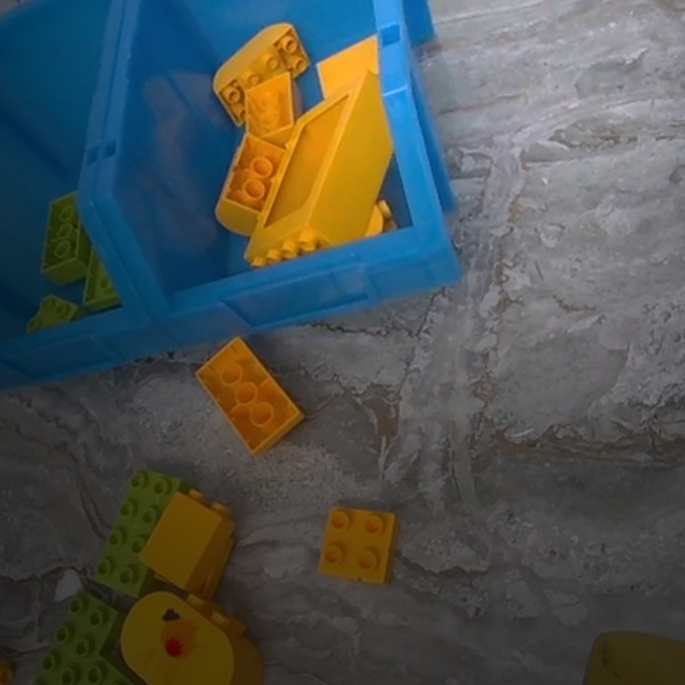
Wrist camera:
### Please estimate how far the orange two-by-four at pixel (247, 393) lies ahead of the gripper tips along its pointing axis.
259 millimeters

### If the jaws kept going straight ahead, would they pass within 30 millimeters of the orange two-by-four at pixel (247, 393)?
no

